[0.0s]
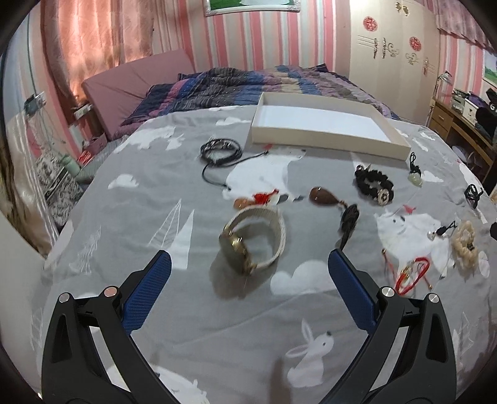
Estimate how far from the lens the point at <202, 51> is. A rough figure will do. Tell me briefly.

It's roughly 222 cm from the lens.

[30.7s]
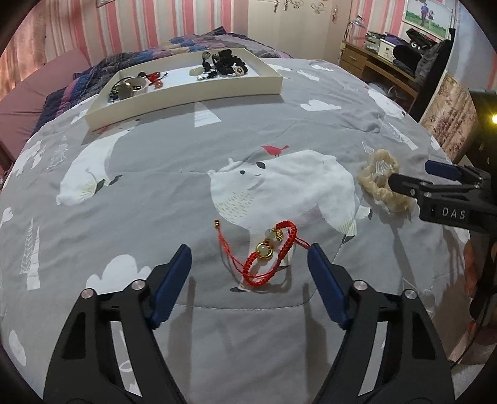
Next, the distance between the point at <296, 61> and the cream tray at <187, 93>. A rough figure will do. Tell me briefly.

Close to 37 cm.

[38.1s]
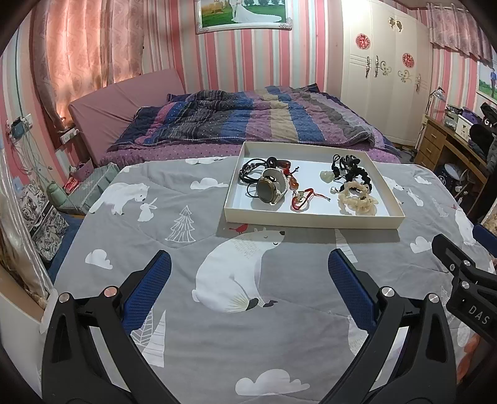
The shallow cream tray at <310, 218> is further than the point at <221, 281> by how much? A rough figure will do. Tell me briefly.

Roughly 5 cm.

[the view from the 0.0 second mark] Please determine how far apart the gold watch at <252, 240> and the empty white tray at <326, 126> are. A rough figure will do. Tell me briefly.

Roughly 32 cm in a straight line.

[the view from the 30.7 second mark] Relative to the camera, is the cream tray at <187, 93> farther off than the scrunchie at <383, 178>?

Yes.

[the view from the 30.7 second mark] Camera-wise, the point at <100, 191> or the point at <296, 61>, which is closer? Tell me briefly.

Should be the point at <100, 191>.

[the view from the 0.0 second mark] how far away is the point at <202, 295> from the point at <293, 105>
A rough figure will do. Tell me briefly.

Somewhere around 49 cm.

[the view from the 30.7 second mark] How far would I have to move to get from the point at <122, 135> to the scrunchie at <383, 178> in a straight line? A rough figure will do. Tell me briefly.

34 cm or so.

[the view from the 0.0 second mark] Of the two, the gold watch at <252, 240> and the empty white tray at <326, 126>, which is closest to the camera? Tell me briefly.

The gold watch is closest.

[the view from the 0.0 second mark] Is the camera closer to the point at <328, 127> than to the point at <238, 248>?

No.

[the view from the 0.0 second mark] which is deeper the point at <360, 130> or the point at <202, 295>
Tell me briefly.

It's the point at <360, 130>.

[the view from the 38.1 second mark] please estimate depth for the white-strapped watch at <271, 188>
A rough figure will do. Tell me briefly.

That's 33 cm.

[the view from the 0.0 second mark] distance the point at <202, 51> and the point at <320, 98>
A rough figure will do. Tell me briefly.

Looks like 277 cm.

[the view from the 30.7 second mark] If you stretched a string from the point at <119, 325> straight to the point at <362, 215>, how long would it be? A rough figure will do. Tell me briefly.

Straight line: 23 cm.

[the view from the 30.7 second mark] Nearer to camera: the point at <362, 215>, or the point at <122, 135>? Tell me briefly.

Should be the point at <362, 215>.

